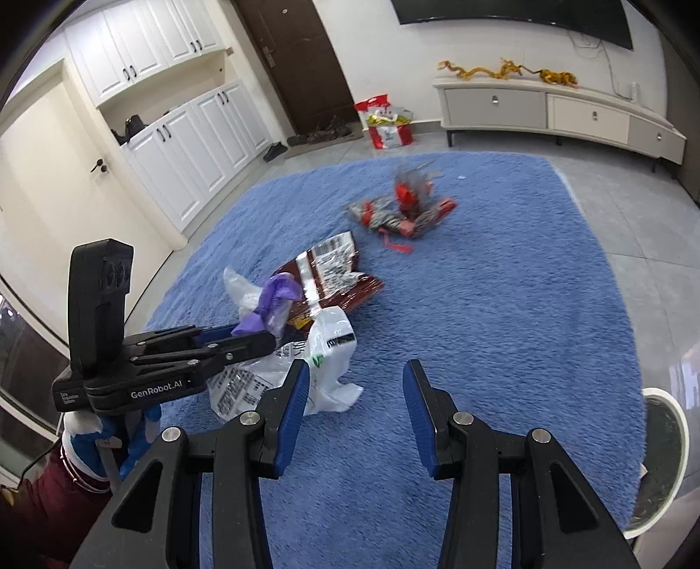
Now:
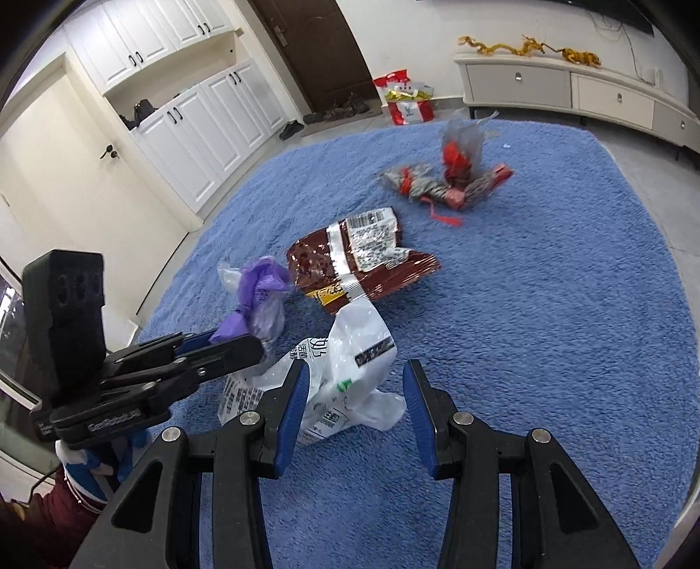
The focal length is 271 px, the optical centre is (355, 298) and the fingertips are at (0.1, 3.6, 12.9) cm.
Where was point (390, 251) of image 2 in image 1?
[347, 275]
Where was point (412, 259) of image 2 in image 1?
[362, 281]
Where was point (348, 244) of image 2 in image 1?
[316, 269]
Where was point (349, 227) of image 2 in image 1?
[316, 253]
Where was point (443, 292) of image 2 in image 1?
[392, 307]
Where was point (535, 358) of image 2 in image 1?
[465, 358]
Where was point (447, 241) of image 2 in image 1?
[398, 265]
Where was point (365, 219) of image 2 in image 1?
[329, 246]
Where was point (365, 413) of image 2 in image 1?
[325, 398]
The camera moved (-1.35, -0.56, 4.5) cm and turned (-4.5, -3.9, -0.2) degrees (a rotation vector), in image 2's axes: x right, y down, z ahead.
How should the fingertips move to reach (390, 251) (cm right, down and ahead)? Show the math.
Same point in image 1: (347, 275)
Lens distortion: small
With the camera's turn undone = (347, 275) rotated by (4.5, 3.9, 0.2) degrees = (366, 253)
Shift in x = 366 − 390 = -24 px
Pixels from centre = 366 − 355 = 11 px
Depth = (focal length × move right − pixels from centre × move ahead) / shift = (271 × (-1.35) − 11 × 4.5) / (-24) = (-365.85 − 49.5) / (-24) = -415.35 / (-24) = 17.3 cm
Right of the camera = (x − centre x) × depth / focal length = (390 − 355) × 17.3 / 271 = 2.2 cm
Down from the camera = (y − centre y) × depth / focal length = (251 − 298) × 17.3 / 271 = -3.0 cm
Offset = (right, down, depth) − fingertips = (2.2, -3.0, 17.3) − (0.1, 3.6, 12.9) = (2.1, -6.6, 4.4) cm
Would closing now pinch that exact spot? no
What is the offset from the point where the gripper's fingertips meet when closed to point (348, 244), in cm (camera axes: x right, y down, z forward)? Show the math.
Same point in image 1: (316, 269)
Lens distortion: small
With the camera's turn undone = (316, 269) rotated by (4.5, 3.9, 0.2) degrees = (334, 247)
Shift in x = 334 − 348 = -14 px
Pixels from centre = 334 − 355 = -21 px
Depth = (focal length × move right − pixels from centre × move ahead) / shift = (271 × (-1.35) − (-21) × 4.5) / (-14) = (-365.85 − (-94.5)) / (-14) = -271.35 / (-14) = 19.4 cm
Right of the camera = (x − centre x) × depth / focal length = (348 − 355) × 19.4 / 271 = -0.5 cm
Down from the camera = (y − centre y) × depth / focal length = (244 − 298) × 19.4 / 271 = -3.9 cm
Offset = (right, down, depth) − fingertips = (-0.5, -3.9, 19.4) − (0.1, 3.6, 12.9) = (-0.6, -7.5, 6.5) cm
Would closing now pinch that exact spot? no
